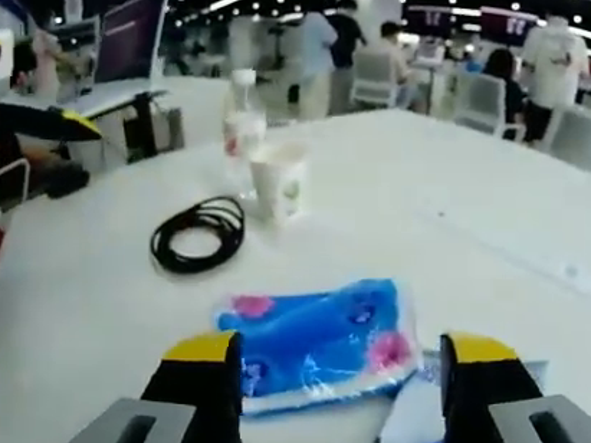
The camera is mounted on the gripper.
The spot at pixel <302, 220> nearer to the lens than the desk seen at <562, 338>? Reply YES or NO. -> NO
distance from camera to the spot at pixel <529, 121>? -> It's about 68.1 inches away.
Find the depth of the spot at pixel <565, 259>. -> The camera is 10.5 inches from the spot at pixel <565, 259>.
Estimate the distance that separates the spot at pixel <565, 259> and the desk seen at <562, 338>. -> roughly 5.7 inches
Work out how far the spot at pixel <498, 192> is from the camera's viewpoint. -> The depth is 17.0 inches.
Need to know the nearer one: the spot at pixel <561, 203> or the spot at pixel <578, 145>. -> Going with the spot at pixel <561, 203>.
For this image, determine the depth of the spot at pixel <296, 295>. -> About 10.2 inches from the camera.
